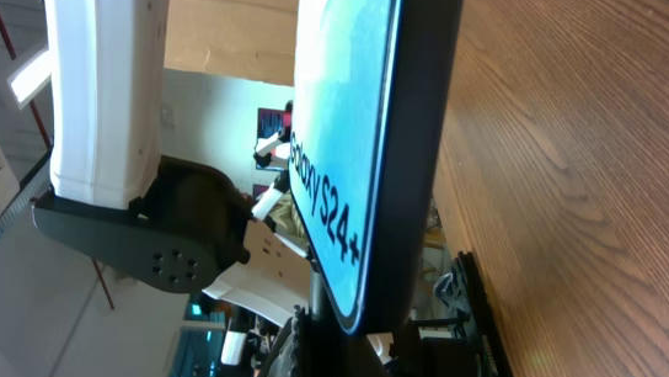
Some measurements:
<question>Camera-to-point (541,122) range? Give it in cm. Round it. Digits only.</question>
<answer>44</answer>
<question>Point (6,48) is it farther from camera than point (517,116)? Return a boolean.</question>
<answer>true</answer>
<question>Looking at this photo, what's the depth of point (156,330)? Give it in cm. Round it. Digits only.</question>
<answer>437</answer>
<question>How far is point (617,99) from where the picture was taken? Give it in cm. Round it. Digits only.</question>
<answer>33</answer>
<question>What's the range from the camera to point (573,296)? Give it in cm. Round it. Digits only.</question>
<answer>36</answer>
